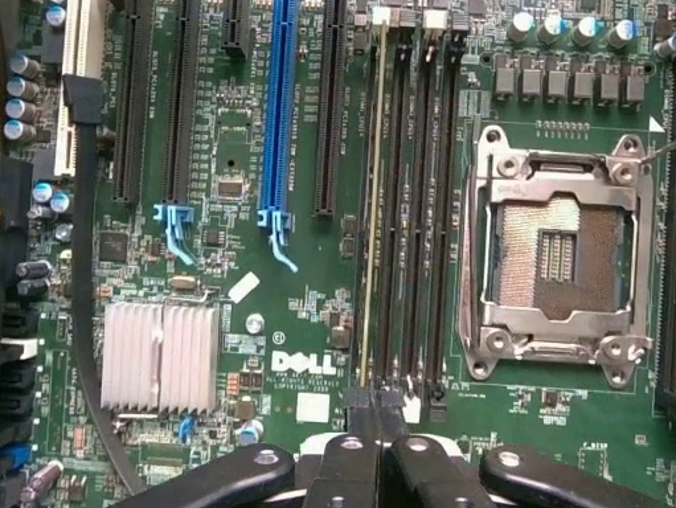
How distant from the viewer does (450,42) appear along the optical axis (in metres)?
0.202

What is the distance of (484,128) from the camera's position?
211 mm

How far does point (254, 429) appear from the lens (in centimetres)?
21.6

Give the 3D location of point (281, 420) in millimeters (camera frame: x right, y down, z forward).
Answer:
(-24, 68, 217)

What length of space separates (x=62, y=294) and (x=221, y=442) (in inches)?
3.60

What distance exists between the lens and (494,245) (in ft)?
0.691

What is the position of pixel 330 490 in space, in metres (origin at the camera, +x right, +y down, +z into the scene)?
(-0.001, 0.041, 0.091)

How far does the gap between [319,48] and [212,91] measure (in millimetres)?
48

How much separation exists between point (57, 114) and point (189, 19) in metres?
0.070

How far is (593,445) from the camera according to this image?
0.214 meters

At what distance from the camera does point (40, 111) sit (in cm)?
21.7

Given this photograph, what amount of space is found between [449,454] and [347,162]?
134mm

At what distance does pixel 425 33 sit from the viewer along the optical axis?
0.199 meters

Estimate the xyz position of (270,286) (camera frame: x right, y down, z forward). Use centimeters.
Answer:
(-2.8, 1.3, 21.6)

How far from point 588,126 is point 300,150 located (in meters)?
0.118

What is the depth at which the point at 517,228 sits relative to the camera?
210 millimetres

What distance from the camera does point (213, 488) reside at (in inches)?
3.55

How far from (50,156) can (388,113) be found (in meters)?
0.141
